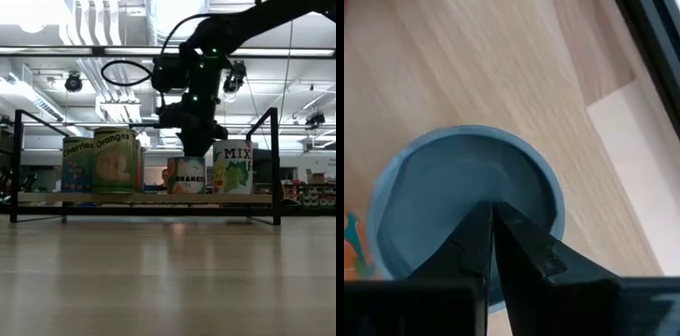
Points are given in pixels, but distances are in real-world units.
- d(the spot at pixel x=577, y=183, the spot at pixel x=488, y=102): 6.3 cm
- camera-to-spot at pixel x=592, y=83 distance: 20.1 cm
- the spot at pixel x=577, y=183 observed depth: 16.4 cm
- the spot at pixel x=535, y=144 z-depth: 15.6 cm
